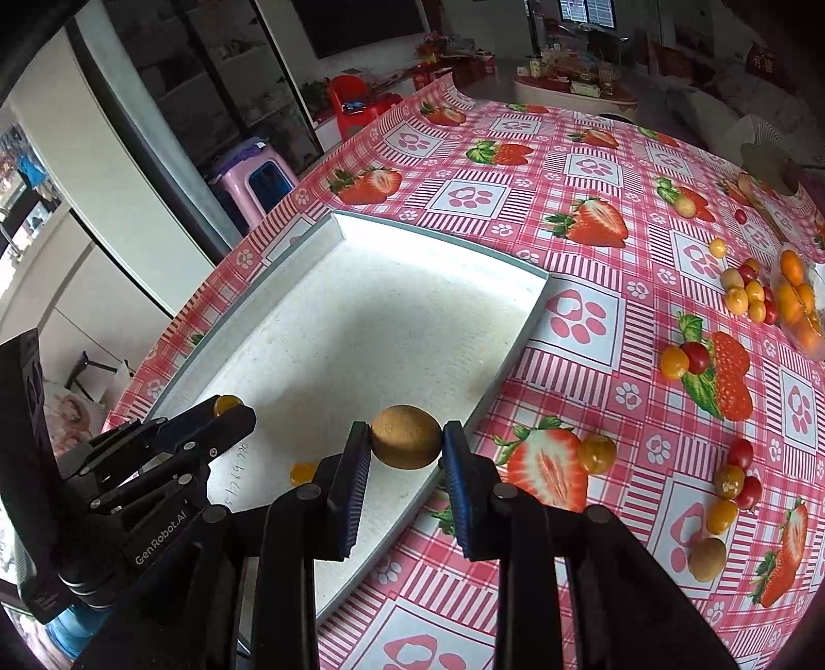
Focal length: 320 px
Input: From this view, does the brownish round fruit at (405, 433) appear wider than 5.8 cm? (yes/no)
Output: no
Input: From the white tray at (374, 315), is the brownish round fruit at (405, 433) down or up in the frame?
Output: down
Input: Is the brownish round fruit at (405, 433) farther from or closer to the camera than the white tray at (374, 315)? State which.
Output: closer
